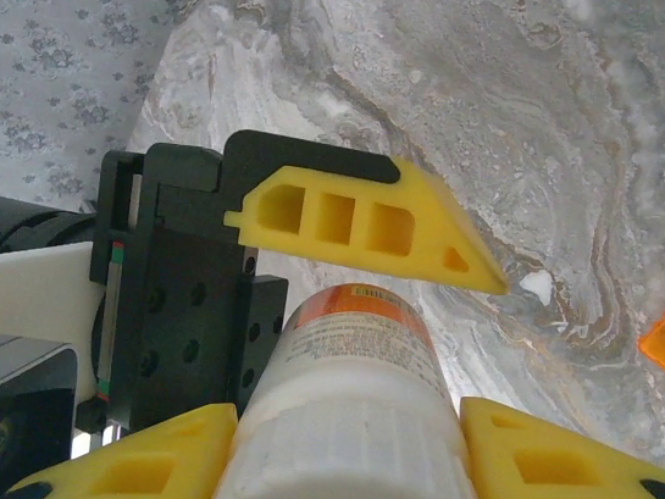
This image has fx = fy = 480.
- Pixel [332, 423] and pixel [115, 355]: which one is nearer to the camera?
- Pixel [332, 423] is in front.
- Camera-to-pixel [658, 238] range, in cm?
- That's 25.8 centimeters.
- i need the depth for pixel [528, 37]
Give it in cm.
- It's about 30.8 centimeters away.
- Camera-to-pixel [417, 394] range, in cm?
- Its depth is about 7.3 centimeters.
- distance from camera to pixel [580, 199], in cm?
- Depth: 28.4 centimeters.
